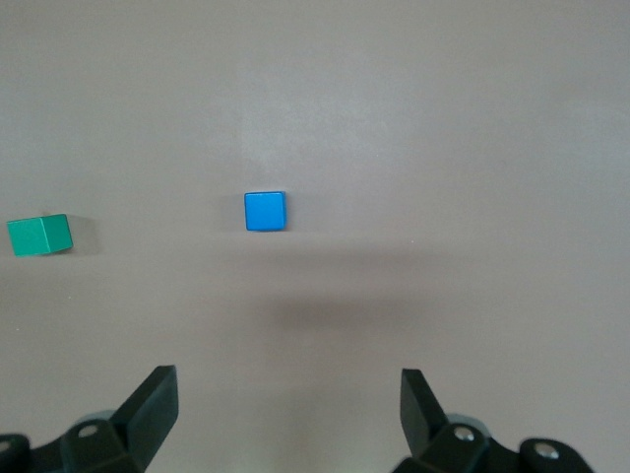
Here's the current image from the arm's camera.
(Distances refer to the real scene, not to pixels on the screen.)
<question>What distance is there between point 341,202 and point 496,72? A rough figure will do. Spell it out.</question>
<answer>eleven inches</answer>
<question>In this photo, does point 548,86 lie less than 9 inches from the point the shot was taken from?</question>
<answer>no</answer>
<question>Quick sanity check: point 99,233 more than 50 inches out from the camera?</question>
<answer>no</answer>
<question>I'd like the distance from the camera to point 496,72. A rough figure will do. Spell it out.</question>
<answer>twenty inches</answer>
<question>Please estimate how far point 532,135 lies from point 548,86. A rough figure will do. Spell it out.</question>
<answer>three inches</answer>
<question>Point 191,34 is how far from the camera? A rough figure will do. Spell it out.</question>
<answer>twenty inches</answer>
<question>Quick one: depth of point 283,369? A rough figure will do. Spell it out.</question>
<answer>twenty-three inches</answer>
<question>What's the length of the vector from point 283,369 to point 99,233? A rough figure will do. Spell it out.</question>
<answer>thirteen inches</answer>
